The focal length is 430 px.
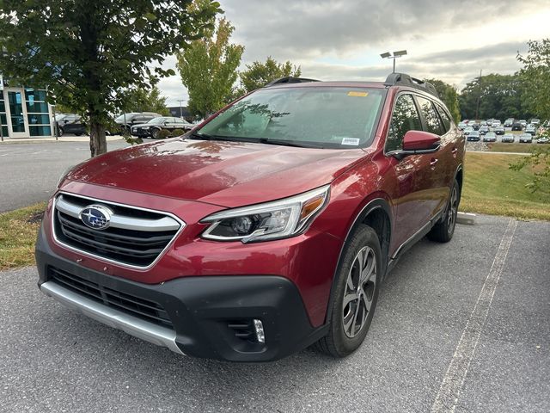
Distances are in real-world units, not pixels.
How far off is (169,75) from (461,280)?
15.2ft

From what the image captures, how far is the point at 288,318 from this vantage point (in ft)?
6.85

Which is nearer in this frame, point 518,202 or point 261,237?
point 261,237

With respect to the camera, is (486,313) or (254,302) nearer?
(254,302)

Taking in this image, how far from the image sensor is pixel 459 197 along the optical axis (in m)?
5.64

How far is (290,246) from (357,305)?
2.94 ft

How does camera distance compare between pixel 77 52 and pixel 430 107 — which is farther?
pixel 77 52

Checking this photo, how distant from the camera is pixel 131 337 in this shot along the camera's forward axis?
9.41 feet

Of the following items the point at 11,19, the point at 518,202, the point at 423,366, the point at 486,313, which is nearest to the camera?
the point at 423,366

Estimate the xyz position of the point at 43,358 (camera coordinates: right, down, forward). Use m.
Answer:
(-1.43, 0.93, 2.63)

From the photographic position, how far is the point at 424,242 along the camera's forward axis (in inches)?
211

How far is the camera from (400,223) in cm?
330

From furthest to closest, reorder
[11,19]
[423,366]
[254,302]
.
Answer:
[11,19] > [423,366] > [254,302]

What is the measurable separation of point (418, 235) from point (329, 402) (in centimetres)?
208

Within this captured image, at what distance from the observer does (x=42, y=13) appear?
191 inches

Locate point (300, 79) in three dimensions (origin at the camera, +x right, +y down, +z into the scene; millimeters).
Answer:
(263, -1313, 4434)

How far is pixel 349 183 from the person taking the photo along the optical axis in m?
2.50

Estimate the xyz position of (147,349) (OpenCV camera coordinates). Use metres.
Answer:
(-0.82, 0.92, 2.75)

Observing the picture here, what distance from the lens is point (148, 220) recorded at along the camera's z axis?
6.98 ft

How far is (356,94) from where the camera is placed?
3.55 meters

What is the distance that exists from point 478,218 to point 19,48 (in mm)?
6686

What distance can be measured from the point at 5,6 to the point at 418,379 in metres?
5.32

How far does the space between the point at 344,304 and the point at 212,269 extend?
2.95ft
